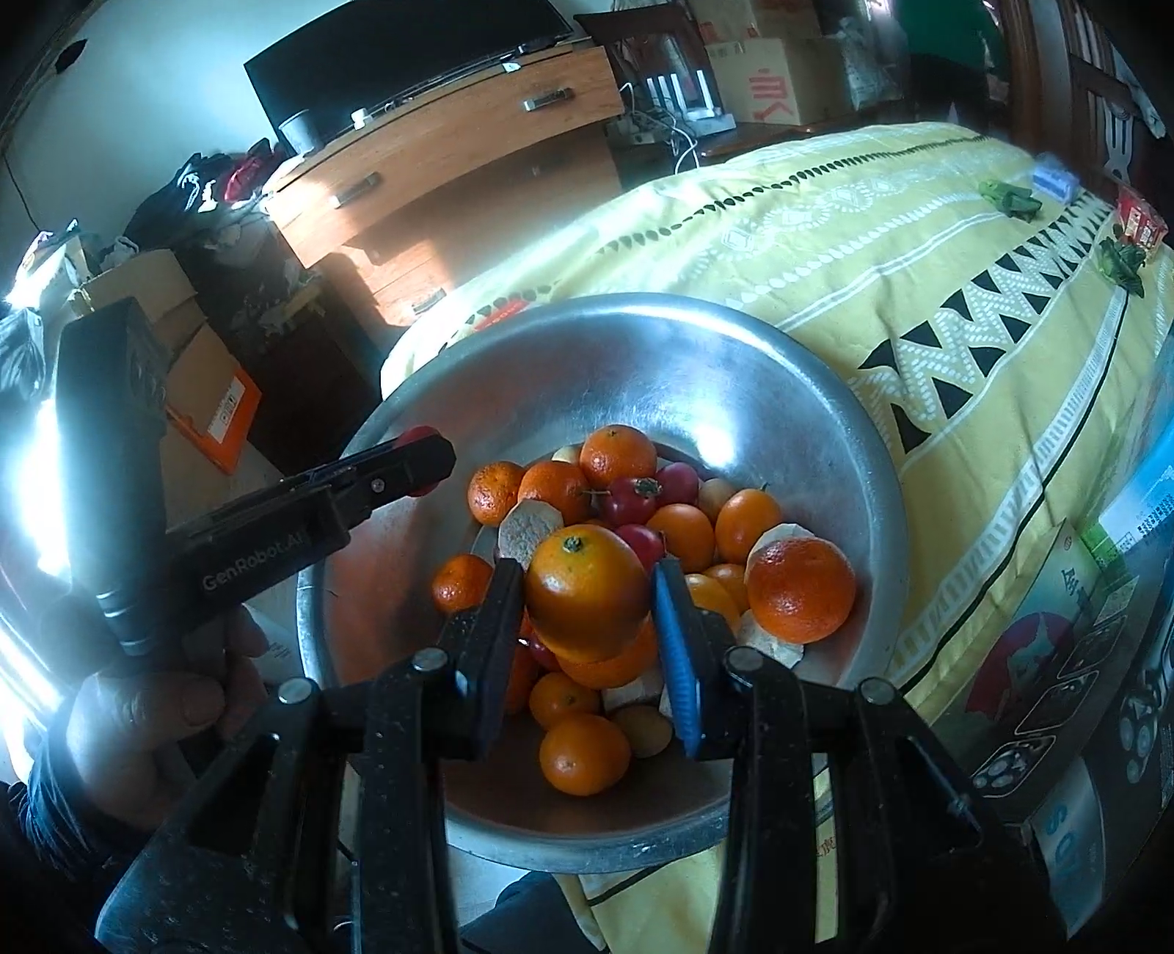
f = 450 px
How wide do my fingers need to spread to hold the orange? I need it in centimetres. 3.6 cm.
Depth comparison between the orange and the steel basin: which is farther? The steel basin.
